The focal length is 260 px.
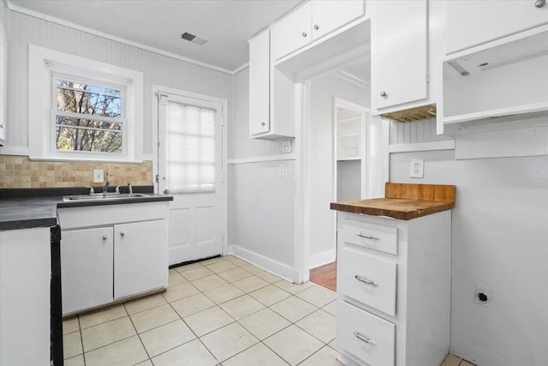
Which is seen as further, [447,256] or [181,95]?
[181,95]

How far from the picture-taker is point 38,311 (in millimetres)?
929

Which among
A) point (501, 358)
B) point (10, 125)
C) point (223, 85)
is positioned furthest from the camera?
point (223, 85)

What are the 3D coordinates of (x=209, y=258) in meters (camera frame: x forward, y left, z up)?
(3.34, 0.84, -0.98)

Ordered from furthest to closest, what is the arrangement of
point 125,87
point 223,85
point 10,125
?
point 223,85, point 125,87, point 10,125

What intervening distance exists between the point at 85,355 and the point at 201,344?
0.69m

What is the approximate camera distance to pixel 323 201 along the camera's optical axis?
322 cm

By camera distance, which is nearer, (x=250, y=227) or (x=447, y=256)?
(x=447, y=256)

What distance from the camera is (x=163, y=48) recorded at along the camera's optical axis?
9.58 feet

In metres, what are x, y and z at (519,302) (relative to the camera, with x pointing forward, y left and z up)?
(1.36, -1.31, -0.63)

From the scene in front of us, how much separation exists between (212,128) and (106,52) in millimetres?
1338

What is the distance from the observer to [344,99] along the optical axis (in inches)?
136

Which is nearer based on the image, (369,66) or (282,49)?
(282,49)

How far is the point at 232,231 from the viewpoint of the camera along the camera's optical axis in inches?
139

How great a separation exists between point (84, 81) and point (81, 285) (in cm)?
200

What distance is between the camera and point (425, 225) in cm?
133

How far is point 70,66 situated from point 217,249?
2.52m

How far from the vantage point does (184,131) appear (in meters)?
3.17

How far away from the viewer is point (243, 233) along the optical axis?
3342 mm

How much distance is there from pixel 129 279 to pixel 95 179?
1.09 m

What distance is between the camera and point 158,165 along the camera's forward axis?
9.71 feet

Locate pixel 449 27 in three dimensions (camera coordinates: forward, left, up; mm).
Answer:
(1246, -857, 754)

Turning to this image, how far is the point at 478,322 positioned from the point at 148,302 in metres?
2.41
